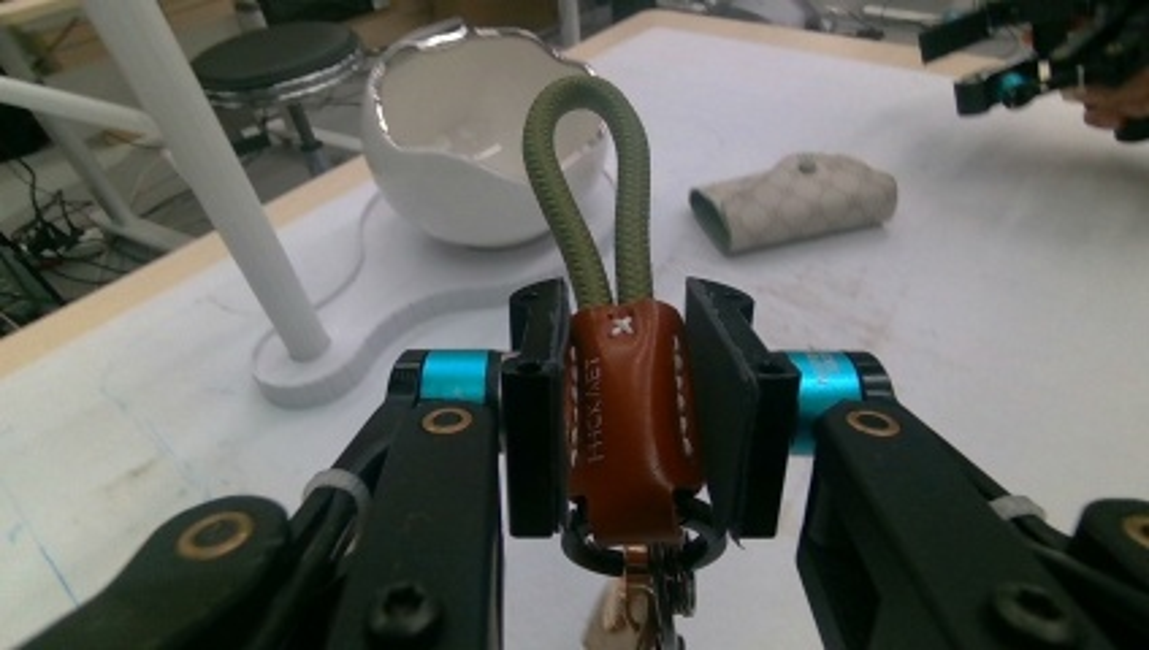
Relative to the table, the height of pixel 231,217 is 96 millimetres.
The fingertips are 132 millimetres off the table.
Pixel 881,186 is 29 millimetres above the table.
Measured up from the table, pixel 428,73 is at 101 millimetres.
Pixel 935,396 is 0 millimetres above the table.
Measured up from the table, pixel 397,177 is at 76 millimetres.
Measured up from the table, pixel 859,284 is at 0 millimetres.
